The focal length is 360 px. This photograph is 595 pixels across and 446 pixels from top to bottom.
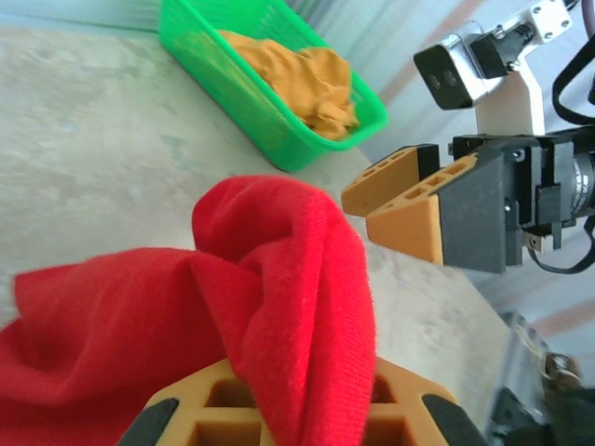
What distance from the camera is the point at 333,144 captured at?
0.455m

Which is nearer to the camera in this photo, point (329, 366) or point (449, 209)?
point (329, 366)

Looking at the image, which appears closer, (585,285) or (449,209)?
(449,209)

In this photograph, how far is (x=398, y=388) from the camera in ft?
0.215

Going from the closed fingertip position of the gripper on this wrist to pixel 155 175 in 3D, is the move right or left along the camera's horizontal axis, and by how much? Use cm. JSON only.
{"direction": "left", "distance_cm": 15.3}

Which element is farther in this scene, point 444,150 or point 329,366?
point 444,150

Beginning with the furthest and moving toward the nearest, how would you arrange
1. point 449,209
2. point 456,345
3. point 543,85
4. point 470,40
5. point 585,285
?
point 585,285 > point 543,85 > point 456,345 > point 470,40 > point 449,209

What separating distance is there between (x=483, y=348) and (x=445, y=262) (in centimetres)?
47.5

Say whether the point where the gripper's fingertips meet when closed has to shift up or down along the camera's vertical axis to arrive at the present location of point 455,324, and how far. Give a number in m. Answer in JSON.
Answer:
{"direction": "down", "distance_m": 0.124}

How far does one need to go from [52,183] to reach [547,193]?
37.9 centimetres

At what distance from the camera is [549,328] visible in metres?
0.658

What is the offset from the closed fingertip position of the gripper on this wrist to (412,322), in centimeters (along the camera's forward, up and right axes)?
(40.2, -10.6, 16.2)

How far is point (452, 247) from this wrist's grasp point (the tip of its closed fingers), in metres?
0.108

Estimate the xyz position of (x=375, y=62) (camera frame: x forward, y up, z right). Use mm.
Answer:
(712, 312, 161)

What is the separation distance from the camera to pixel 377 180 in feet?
0.810

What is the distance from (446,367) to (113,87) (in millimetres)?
558

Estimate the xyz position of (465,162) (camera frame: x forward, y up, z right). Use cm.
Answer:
(18.1, 2.9, 8.6)

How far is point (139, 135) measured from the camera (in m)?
0.420

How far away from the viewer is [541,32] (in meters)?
0.182

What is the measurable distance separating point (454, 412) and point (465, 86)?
0.631 feet

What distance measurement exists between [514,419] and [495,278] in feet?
0.921

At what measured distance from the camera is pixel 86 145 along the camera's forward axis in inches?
14.67

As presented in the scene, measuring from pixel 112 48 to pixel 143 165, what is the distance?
202 millimetres

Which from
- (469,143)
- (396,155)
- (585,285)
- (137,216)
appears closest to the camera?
(469,143)

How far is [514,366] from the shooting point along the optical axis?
22.53 inches

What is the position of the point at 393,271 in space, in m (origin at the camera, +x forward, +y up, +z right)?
(0.540, -0.076, 0.149)

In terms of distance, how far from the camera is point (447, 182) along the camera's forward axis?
0.169 m
